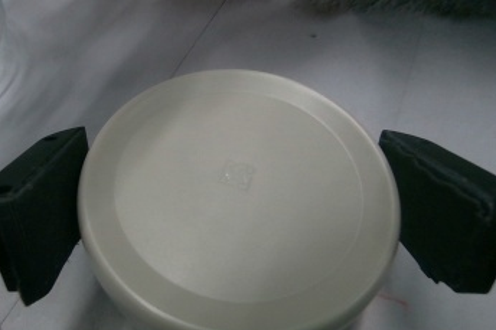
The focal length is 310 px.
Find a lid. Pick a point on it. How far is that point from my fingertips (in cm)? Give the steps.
Where the fingertips would meet: pixel (225, 159), depth ≈ 10.8 cm
Lid: pixel (238, 202), depth ≈ 7.5 cm
Forward = object depth - fingertip depth = 7.5 - 10.8 = -3.3 cm
Right of the fingertips ≈ 0.2 cm
Down from the fingertips ≈ 1.2 cm
Straight-line distance = √(forward² + right² + down²) = √((-3.3)² + 0.2² + 1.2²) = 3.5 cm
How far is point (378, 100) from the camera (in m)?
0.13
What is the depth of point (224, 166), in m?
0.08
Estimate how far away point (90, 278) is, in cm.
9.9
